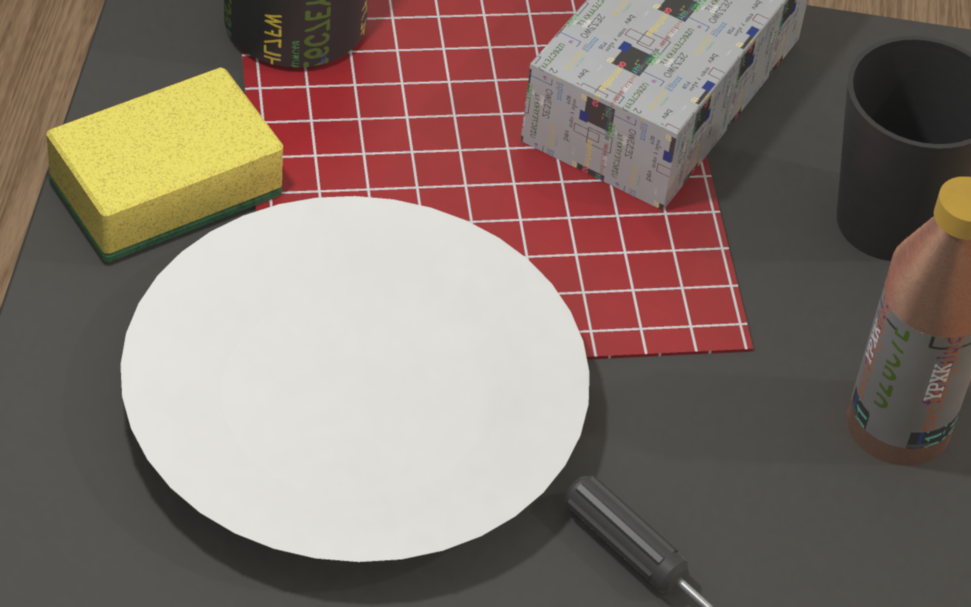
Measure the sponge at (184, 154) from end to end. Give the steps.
Real size ≈ 12.0 cm
Opposite edges: (64, 202), (266, 123)
Size in the image = √((266 - 64)² + (202 - 123)²) = 217 px
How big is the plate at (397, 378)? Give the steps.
Real size ≈ 24.4 cm
Opposite edges: (121, 378), (589, 378)
Size in the image = 589 - 121 = 468 px
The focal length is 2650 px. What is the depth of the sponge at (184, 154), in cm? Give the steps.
Depth = focal length · real size / size in the image = 2650 · 12.0 / 217 = 146.5 cm
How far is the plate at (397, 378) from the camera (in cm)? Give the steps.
Depth = focal length · real size / size in the image = 2650 · 24.4 / 468 = 138.2 cm
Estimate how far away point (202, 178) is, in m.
1.446
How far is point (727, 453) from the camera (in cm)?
140.3
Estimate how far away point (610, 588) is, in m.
1.341
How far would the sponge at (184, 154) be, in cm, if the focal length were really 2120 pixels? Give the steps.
Depth = focal length · real size / size in the image = 2120 · 12.0 / 217 = 117.2 cm
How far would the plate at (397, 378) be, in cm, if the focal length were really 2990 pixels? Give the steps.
Depth = focal length · real size / size in the image = 2990 · 24.4 / 468 = 155.9 cm
